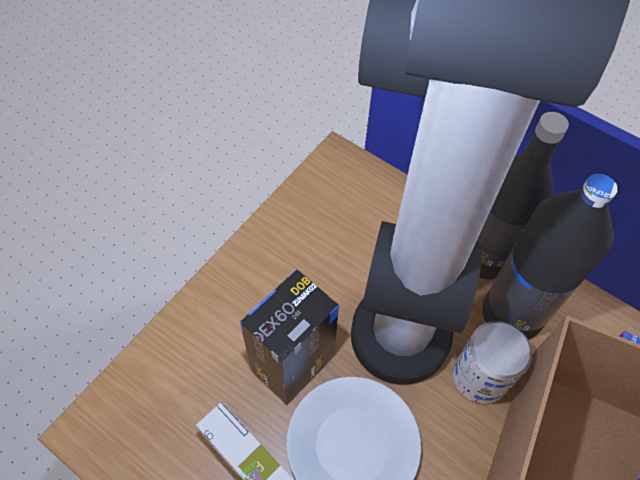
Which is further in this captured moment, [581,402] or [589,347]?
[581,402]

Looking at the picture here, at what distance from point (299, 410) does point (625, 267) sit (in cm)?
61.8

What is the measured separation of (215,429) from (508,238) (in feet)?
1.441

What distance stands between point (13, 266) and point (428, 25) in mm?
1629

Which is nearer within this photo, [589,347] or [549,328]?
[589,347]

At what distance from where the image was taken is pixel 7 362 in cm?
158.0

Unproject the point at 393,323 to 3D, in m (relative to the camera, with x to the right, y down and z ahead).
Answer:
(0.087, 0.099, 0.749)

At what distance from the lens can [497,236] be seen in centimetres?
82.2

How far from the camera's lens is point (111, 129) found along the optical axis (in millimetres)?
1958

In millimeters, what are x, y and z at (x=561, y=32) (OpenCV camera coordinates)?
(135, -116, 354)

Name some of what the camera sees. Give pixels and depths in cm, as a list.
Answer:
- bottle [520,194]: 74.9 cm
- can [492,362]: 74.2 cm

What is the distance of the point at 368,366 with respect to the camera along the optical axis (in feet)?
2.718

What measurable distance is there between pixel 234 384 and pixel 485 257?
15.04 inches

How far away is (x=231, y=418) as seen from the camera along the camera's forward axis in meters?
0.767

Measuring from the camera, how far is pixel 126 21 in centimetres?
219.9

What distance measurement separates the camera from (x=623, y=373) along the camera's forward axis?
749 mm

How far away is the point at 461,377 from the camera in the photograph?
0.805m

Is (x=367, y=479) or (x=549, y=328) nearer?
(x=367, y=479)
